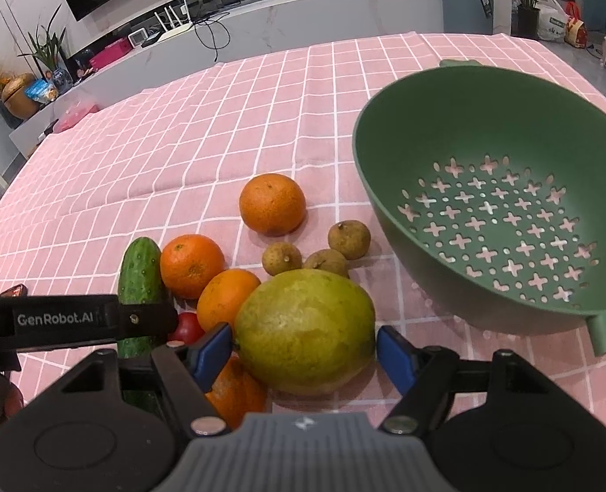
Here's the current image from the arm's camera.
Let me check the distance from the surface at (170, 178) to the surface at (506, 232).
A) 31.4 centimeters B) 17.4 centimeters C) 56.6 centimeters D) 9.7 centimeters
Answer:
A)
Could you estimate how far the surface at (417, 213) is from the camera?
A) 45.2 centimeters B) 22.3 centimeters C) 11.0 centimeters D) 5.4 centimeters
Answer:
B)
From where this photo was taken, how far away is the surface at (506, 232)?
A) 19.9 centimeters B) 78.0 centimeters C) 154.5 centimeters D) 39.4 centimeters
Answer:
A)
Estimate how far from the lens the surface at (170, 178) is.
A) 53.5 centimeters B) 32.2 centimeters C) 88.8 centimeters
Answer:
B)
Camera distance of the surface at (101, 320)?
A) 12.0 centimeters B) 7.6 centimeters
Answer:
A)
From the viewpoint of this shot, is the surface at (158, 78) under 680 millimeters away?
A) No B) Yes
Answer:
A)
